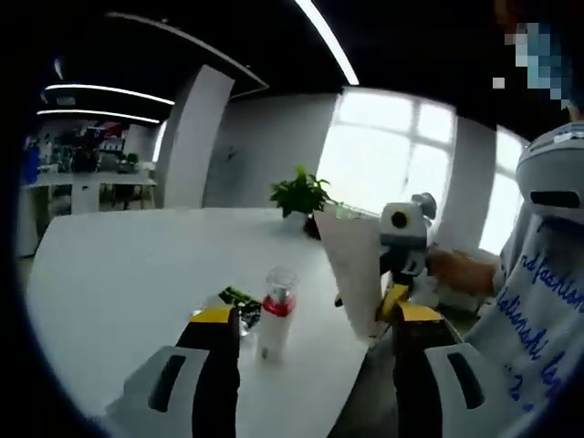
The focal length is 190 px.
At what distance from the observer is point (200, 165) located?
2383mm

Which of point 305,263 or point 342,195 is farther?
point 342,195

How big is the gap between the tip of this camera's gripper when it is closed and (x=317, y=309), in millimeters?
363

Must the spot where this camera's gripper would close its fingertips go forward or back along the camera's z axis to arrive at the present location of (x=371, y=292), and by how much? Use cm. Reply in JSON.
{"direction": "forward", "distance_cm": 3.6}

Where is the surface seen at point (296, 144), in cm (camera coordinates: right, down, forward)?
(-20.0, -112.4, 255.4)

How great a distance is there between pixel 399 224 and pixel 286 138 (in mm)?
2692

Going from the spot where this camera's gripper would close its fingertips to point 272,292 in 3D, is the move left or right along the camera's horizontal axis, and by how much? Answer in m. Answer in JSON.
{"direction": "left", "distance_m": 0.046}

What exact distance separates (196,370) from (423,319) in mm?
105

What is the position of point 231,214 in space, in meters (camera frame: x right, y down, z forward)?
(-0.502, -0.063, 1.158)

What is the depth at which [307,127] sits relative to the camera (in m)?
2.484

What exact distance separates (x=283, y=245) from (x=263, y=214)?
0.612 meters

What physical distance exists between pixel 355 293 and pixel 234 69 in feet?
10.986

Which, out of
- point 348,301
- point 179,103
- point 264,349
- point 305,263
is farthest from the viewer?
point 179,103

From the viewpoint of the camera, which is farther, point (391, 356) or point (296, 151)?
point (296, 151)

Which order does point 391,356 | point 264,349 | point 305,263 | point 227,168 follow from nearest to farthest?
point 264,349, point 391,356, point 305,263, point 227,168

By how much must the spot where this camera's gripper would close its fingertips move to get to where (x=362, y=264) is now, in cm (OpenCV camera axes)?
(4.4, -1.9, 2.4)

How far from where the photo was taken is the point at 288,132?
257.2 centimetres

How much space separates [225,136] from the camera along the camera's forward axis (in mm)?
2929

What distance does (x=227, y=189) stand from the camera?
2.972 meters

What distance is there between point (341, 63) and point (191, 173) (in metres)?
2.409

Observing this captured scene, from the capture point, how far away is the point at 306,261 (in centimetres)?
74.9

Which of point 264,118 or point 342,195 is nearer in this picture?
point 342,195

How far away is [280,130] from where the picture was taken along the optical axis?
2.607 m

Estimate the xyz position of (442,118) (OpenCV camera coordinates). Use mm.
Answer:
(1726, -1396, 1813)

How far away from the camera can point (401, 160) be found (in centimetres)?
212.9

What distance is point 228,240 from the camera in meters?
0.739

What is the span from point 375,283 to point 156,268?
0.526m
